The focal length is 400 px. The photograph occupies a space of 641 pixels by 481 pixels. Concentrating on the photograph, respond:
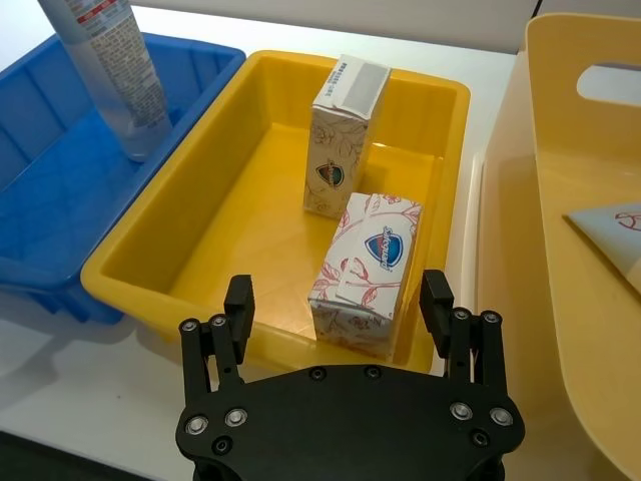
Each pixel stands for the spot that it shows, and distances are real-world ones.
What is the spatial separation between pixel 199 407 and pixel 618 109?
37.4 centimetres

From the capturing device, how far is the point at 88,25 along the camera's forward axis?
0.758 ft

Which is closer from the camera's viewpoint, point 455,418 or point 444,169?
point 455,418

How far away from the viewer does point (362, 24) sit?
0.482 meters

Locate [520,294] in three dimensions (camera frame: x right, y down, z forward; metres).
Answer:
(0.089, 0.025, 0.177)

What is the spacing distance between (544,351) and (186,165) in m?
0.221

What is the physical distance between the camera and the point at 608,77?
0.435m

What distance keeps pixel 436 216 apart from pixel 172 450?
7.89 inches

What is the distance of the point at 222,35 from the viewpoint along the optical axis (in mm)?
475

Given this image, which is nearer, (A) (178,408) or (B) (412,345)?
(B) (412,345)

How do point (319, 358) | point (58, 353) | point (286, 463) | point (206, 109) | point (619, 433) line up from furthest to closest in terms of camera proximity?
point (206, 109) > point (58, 353) > point (619, 433) > point (319, 358) > point (286, 463)

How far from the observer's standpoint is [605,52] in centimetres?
28.3

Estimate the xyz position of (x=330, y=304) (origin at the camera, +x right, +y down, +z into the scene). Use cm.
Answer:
(0.3, 2.6, 15.6)

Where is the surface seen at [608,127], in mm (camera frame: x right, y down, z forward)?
(240, -94, 327)

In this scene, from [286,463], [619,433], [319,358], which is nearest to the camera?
[286,463]

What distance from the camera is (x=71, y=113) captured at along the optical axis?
368mm

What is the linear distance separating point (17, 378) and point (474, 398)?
26.8 cm

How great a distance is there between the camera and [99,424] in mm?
226

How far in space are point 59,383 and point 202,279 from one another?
0.105 metres

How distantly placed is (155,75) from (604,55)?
32.9 centimetres

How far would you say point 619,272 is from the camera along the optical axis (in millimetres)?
286

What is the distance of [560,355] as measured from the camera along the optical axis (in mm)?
130

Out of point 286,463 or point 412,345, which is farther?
point 412,345
